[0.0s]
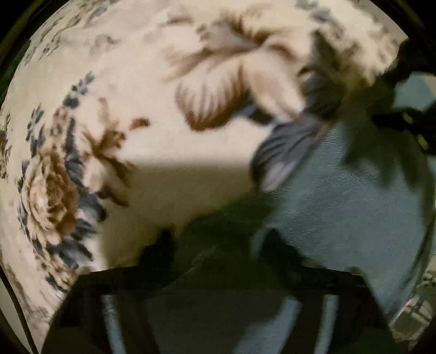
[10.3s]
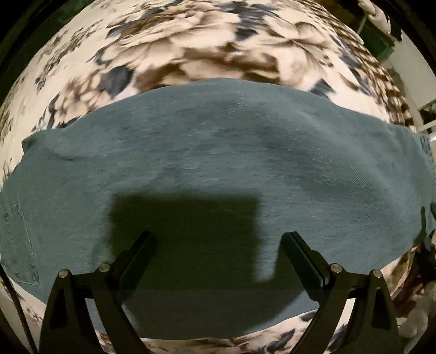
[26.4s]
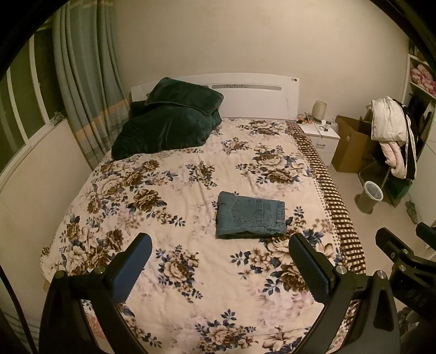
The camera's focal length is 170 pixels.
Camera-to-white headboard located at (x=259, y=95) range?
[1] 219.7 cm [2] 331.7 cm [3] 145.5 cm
3
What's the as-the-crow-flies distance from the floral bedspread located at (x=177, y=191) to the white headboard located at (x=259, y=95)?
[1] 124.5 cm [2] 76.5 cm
1
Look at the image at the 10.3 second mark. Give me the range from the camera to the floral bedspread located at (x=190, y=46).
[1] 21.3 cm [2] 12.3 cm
2
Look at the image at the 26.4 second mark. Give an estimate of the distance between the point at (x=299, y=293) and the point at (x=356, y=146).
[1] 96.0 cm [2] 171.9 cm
2
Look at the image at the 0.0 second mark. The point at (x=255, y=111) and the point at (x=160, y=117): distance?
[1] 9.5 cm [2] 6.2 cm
2
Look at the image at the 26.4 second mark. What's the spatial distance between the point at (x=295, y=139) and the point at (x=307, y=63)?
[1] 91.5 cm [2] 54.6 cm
1
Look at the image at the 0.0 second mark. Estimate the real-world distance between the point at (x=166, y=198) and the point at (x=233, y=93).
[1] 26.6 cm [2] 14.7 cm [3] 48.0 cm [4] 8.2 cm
4
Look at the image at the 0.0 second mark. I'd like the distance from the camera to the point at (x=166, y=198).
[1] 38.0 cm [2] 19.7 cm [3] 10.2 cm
3
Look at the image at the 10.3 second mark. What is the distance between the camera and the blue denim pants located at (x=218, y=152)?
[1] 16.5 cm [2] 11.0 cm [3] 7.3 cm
2
